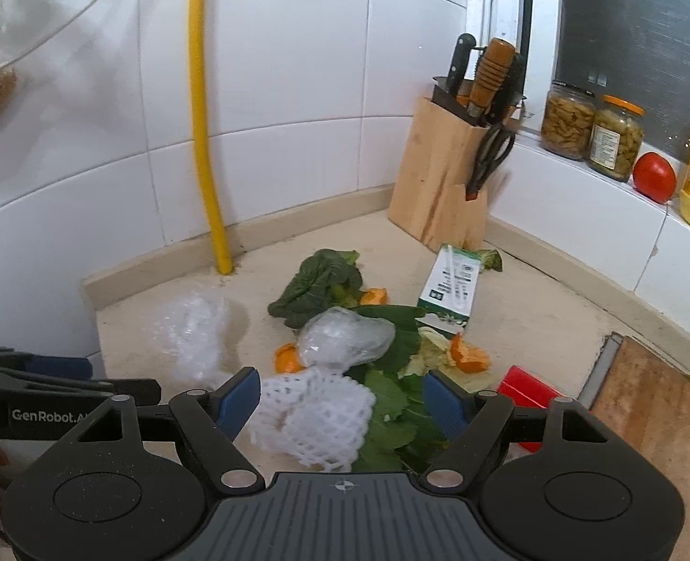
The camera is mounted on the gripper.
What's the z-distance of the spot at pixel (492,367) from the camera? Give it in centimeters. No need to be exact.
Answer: 32 cm
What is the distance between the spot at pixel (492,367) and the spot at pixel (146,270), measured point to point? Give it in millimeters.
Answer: 421 mm
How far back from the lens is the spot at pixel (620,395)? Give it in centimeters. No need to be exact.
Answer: 25 cm
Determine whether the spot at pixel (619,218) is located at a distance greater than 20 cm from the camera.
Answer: yes
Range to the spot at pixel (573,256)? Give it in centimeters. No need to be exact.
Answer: 44 cm
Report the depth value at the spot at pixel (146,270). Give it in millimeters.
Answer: 397 mm
